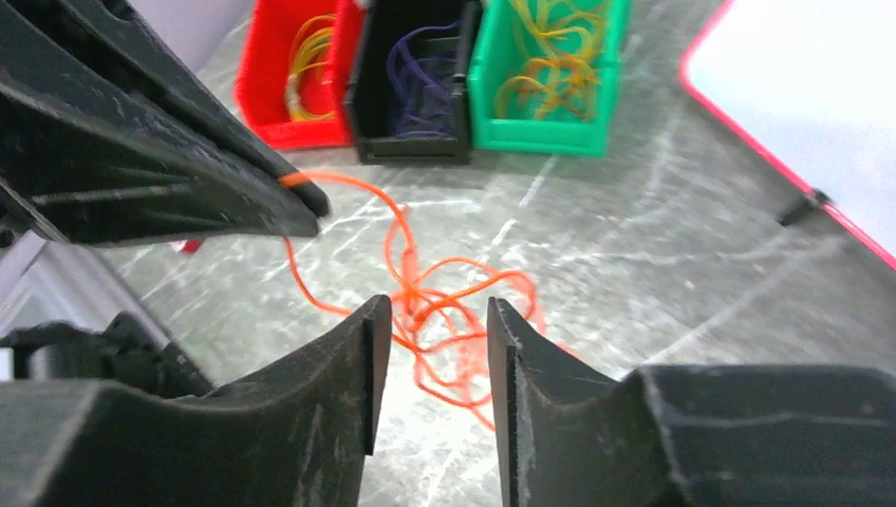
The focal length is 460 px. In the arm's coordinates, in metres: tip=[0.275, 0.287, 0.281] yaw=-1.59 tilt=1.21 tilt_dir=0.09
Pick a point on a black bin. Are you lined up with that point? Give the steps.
Black bin: at (409, 116)
Going straight down, the gripper lands at: (540, 367)
Gap right in the image: about -0.124 m
Gap up in the image: about 0.269 m
Image right, in the arm's axes = (cos(yaw), sin(yaw)) = (cos(-1.59), sin(-1.59)) = (-0.019, -1.000)
Image up, in the arm's axes = (-sin(yaw), cos(yaw)) = (1.000, -0.019)
Move = gap right * image right + gap up * image up = -0.124 * (-0.019, -1.000) + 0.269 * (1.000, -0.019) = (0.271, 0.119) m
New position = tip + move = (0.275, 0.287) + (0.271, 0.119) = (0.546, 0.406) m
Distance to move = sqrt(0.271^2 + 0.119^2) = 0.296 m
Lined up (within 0.02 m)? 0.296 >= 0.02, so no
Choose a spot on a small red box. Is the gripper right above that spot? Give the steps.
Small red box: at (324, 134)
Going straight down, the gripper lands at: (540, 367)
Gap right in the image: about -0.210 m
Gap up in the image: about 0.246 m
Image right, in the arm's axes = (cos(yaw), sin(yaw)) = (cos(-1.59), sin(-1.59)) = (-0.019, -1.000)
Image up, in the arm's axes = (-sin(yaw), cos(yaw)) = (1.000, -0.019)
Move = gap right * image right + gap up * image up = -0.210 * (-0.019, -1.000) + 0.246 * (1.000, -0.019) = (0.250, 0.205) m
New position = tip + move = (0.275, 0.287) + (0.250, 0.205) = (0.525, 0.492) m
Distance to move = sqrt(0.250^2 + 0.205^2) = 0.323 m
Lined up (within 0.02 m)? 0.323 >= 0.02, so no
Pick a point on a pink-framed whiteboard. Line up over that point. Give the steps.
Pink-framed whiteboard: at (788, 66)
Going straight down, the gripper lands at: (540, 367)
Gap right in the image: about 0.213 m
Gap up in the image: about 0.218 m
Image right, in the arm's axes = (cos(yaw), sin(yaw)) = (cos(-1.59), sin(-1.59)) = (-0.019, -1.000)
Image up, in the arm's axes = (-sin(yaw), cos(yaw)) = (1.000, -0.019)
Move = gap right * image right + gap up * image up = 0.213 * (-0.019, -1.000) + 0.218 * (1.000, -0.019) = (0.214, -0.217) m
New position = tip + move = (0.275, 0.287) + (0.214, -0.217) = (0.489, 0.070) m
Distance to move = sqrt(0.214^2 + (-0.217)^2) = 0.305 m
Lined up before moving (within 0.02 m)? 0.305 >= 0.02, so no
